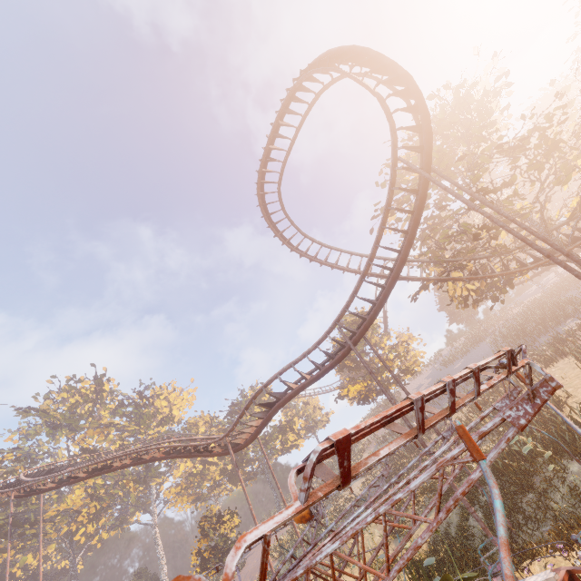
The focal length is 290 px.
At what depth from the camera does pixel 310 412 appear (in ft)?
196

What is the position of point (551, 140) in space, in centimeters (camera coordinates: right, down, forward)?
(1312, -755, 1460)

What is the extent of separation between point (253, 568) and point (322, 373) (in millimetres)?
32132

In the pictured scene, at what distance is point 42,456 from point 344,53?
6927cm

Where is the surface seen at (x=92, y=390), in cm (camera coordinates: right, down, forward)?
(-3924, 1984, 5747)

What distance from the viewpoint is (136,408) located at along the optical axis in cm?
5119

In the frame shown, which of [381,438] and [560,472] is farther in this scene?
[381,438]

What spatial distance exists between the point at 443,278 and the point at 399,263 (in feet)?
25.7

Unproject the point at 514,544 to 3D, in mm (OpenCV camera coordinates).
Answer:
(7775, 8816, 10094)

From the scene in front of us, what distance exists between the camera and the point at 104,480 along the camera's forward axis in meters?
43.7

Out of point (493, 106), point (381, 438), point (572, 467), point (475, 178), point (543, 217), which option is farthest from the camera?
point (381, 438)

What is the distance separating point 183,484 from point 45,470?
71.6 feet

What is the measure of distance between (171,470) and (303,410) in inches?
1052

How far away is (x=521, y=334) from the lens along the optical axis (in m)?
36.6

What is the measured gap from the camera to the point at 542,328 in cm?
3328

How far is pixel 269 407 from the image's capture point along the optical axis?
51.4 feet

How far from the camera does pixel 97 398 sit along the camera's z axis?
5681 centimetres

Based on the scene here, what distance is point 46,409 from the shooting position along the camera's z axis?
164 ft

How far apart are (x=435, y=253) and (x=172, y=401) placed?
5362cm

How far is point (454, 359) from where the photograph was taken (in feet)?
183

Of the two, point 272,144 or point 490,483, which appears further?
point 272,144

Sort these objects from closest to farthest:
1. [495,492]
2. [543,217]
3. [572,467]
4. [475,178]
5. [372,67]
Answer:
1. [495,492]
2. [572,467]
3. [372,67]
4. [475,178]
5. [543,217]

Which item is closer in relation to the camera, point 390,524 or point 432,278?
point 390,524
